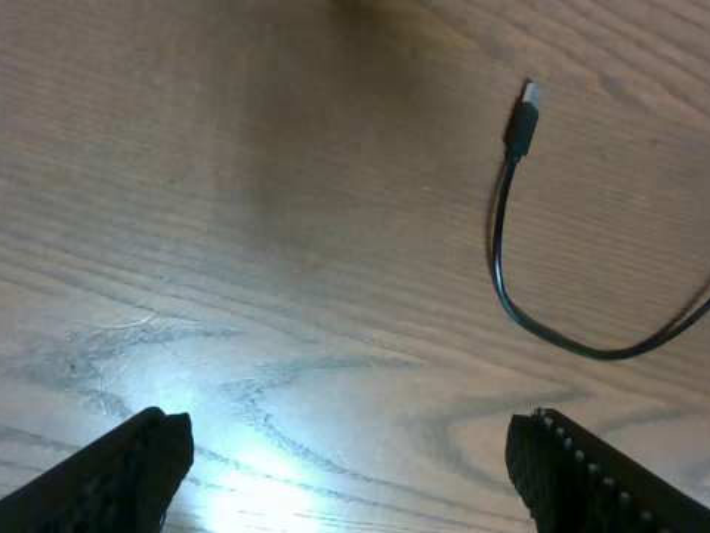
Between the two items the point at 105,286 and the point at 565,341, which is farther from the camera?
the point at 565,341

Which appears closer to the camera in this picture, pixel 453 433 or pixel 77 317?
pixel 77 317

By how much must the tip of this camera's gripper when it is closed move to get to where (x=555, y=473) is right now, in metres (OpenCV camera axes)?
(0.037, 0.003, -0.011)

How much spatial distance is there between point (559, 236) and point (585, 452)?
23.8 cm

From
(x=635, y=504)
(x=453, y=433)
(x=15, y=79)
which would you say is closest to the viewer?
(x=635, y=504)

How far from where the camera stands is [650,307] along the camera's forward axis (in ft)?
1.012

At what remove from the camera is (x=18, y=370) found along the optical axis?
0.236 m

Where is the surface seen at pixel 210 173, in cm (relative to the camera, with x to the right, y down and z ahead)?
(-7.5, -4.8, 24.8)

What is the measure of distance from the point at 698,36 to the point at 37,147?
38.8cm

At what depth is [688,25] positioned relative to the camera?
0.981 ft

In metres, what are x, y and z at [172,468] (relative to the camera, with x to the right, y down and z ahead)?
(-0.038, 0.042, 0.100)

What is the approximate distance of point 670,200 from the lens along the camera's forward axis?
306mm

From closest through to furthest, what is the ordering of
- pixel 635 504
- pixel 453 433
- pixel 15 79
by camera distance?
pixel 635 504, pixel 15 79, pixel 453 433

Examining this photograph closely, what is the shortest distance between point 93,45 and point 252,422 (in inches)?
8.21

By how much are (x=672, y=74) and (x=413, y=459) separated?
0.941 ft

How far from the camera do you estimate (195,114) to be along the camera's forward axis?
24.4 cm

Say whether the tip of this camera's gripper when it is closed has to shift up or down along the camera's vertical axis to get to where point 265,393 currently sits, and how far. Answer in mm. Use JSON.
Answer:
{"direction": "down", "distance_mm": 35}

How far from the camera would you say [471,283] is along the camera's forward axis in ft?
0.926

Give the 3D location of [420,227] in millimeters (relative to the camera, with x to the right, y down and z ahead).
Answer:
(37, -22, 273)

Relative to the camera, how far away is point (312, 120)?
0.257 meters

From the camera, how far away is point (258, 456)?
0.865 feet

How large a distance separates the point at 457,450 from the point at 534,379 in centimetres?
6.4

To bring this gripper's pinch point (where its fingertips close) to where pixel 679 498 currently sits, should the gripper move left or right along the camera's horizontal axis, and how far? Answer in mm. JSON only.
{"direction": "right", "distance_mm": 44}

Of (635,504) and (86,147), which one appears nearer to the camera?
(635,504)

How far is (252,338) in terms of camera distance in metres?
0.258

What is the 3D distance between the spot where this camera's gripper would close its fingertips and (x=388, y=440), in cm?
19.6

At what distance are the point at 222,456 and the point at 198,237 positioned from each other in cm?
11.9
